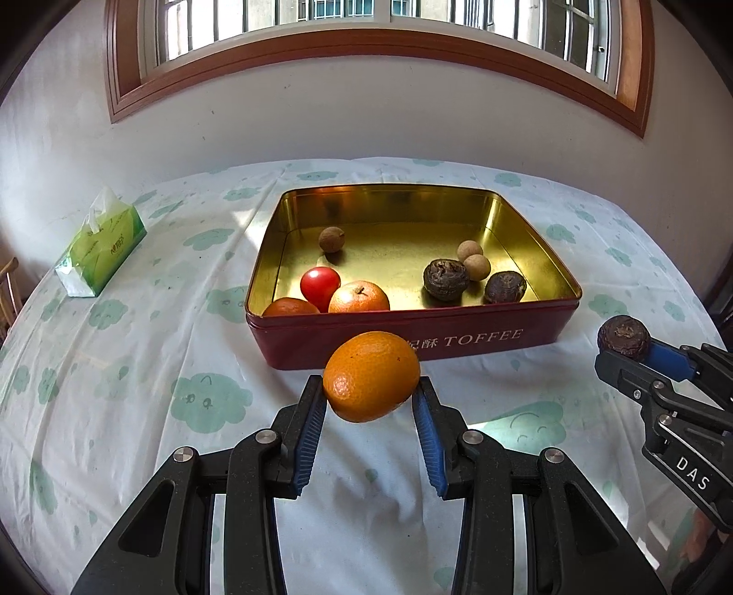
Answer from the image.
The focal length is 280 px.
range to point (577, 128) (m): 0.46
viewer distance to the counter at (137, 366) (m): 0.17
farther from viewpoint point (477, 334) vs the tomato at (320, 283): tomato at (320, 283)
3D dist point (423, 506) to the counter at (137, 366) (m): 0.24
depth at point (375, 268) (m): 0.26
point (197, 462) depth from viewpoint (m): 0.06
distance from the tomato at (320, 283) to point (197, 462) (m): 0.16
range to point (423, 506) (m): 0.12
